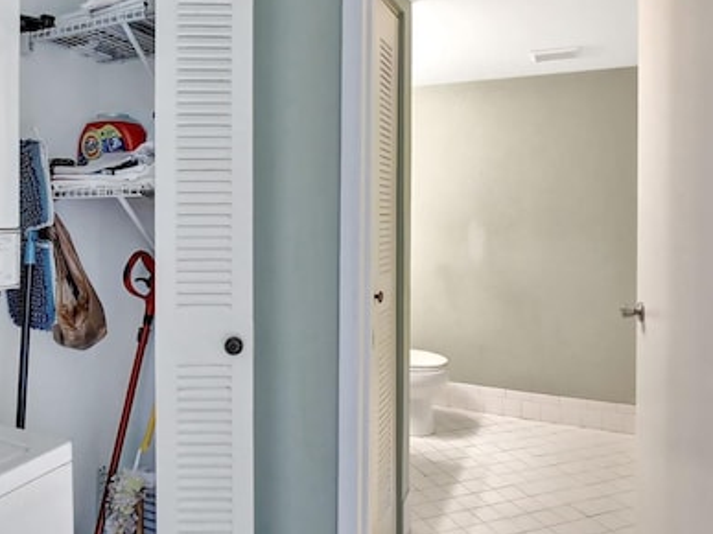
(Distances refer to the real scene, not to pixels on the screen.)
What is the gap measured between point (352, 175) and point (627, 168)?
9.98 ft

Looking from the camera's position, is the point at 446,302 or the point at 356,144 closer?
the point at 356,144

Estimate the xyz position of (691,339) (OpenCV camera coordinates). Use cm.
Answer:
(90, 20, 179)

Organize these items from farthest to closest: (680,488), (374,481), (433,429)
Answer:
(433,429)
(374,481)
(680,488)

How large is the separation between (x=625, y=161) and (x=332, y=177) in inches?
120

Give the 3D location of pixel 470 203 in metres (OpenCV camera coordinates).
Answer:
(0.79, -0.46, 4.43)

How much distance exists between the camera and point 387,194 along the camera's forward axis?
96.7 inches

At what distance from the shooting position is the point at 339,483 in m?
1.65

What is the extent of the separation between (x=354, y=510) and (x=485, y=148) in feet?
10.6

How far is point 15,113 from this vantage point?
1306mm

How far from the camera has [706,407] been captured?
1.71 meters

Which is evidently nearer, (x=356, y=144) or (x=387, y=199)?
(x=356, y=144)

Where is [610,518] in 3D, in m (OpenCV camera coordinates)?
(1.13, 1.14, 2.94)

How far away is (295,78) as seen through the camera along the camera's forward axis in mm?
1636

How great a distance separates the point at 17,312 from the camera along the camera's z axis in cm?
155

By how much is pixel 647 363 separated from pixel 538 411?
2281 millimetres

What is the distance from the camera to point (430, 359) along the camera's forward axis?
4.04 meters

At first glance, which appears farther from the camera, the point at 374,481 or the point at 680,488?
the point at 374,481

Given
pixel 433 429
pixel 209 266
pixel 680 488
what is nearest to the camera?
pixel 209 266

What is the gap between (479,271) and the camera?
175 inches

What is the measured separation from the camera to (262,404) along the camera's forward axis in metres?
1.73

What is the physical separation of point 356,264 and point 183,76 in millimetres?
664

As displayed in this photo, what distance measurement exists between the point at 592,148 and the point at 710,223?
2.65m
